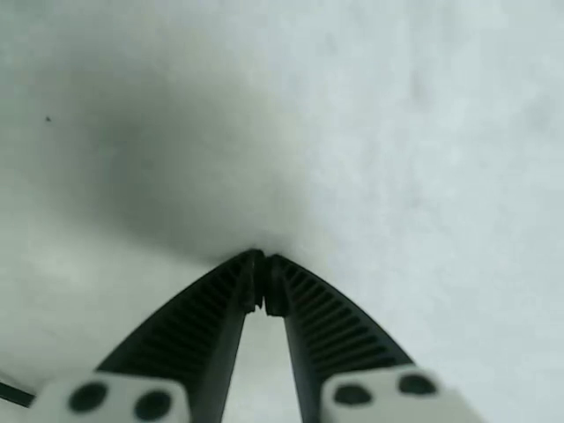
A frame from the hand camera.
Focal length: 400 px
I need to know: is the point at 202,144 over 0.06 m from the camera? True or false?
True
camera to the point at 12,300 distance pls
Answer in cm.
16.1
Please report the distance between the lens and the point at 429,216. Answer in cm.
14.1
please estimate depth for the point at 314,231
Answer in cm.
14.4
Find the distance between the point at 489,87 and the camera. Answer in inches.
4.7
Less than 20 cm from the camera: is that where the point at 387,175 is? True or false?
True
